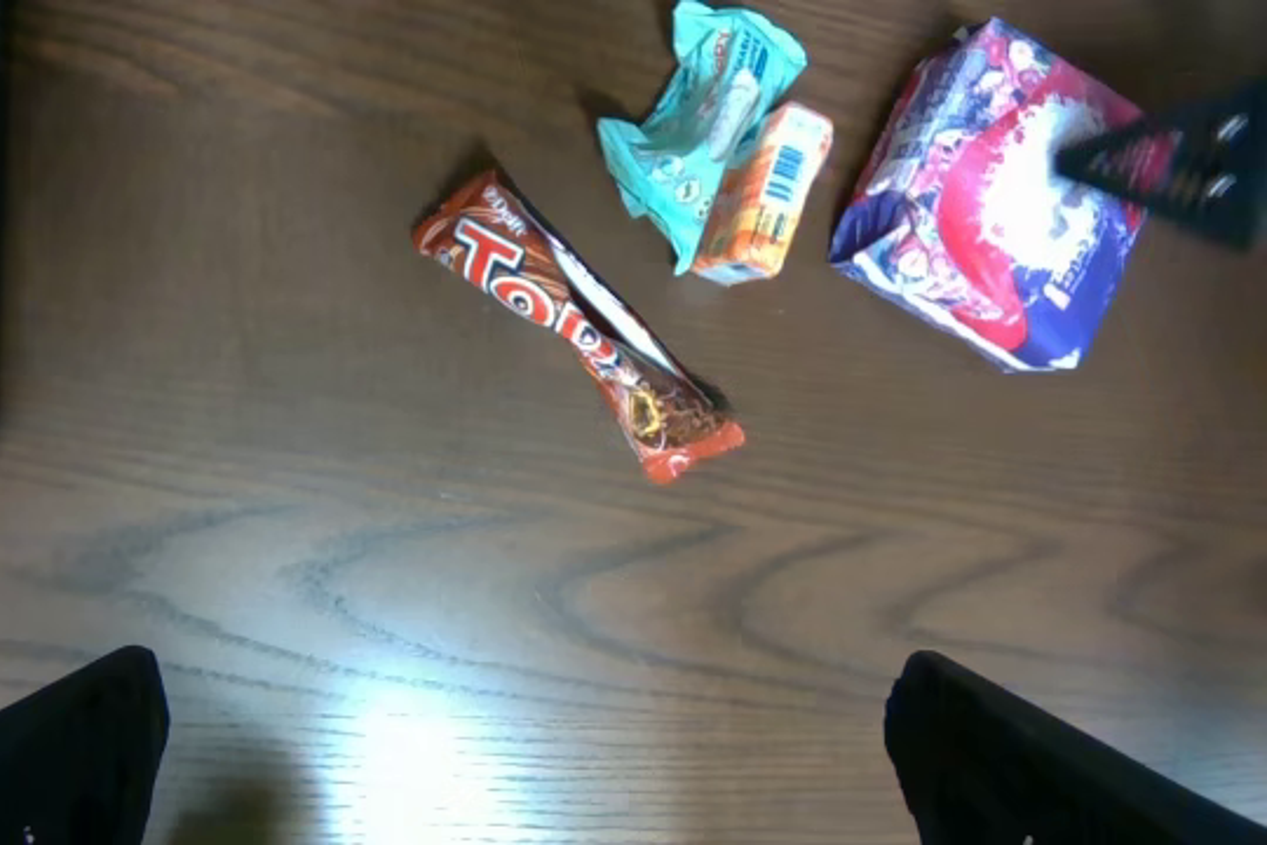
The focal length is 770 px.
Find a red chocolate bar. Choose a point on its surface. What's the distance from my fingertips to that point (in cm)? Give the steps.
Where the fingertips would meet: at (515, 693), depth ≈ 9.5 cm
Red chocolate bar: at (486, 238), depth ≈ 32.5 cm
Forward = object depth − fingertip depth = 32.5 − 9.5 = 23.0 cm
Right of the fingertips ≈ -1.4 cm
Down from the fingertips ≈ -11.2 cm
Straight-line distance = √(forward² + right² + down²) = √(23.0² + (-1.4)² + (-11.2)²) = 25.6 cm
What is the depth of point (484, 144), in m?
0.362
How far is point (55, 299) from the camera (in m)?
0.334
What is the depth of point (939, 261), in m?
0.345
